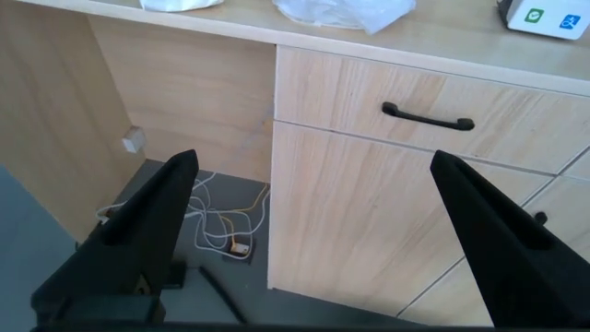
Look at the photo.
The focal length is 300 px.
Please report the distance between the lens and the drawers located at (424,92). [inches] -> about 16.1 inches
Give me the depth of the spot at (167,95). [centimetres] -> about 115.7 centimetres
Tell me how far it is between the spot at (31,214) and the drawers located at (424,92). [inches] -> about 62.7 inches
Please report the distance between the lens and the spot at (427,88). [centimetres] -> about 40.5 centimetres
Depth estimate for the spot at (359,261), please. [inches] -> about 31.2 inches
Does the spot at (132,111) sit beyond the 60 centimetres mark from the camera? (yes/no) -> yes
